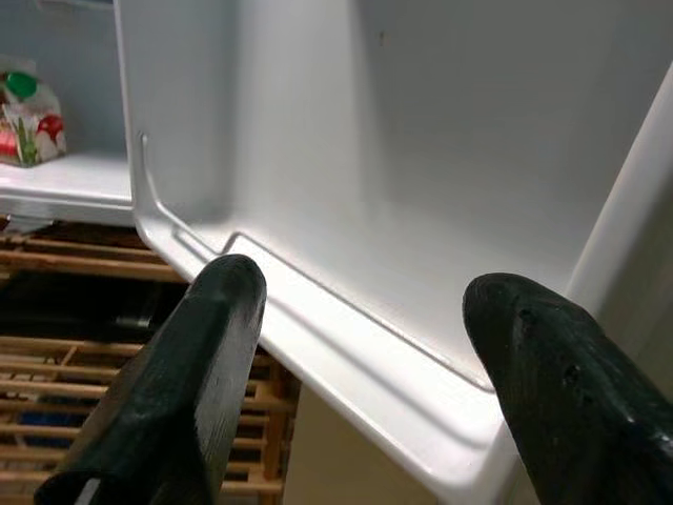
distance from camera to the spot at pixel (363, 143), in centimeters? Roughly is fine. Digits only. 23
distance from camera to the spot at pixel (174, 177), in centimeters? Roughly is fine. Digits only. 35
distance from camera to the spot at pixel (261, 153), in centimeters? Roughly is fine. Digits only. 30
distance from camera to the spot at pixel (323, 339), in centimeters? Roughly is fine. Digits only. 23
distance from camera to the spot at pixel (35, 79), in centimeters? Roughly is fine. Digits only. 54
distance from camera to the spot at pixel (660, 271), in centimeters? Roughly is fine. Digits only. 11
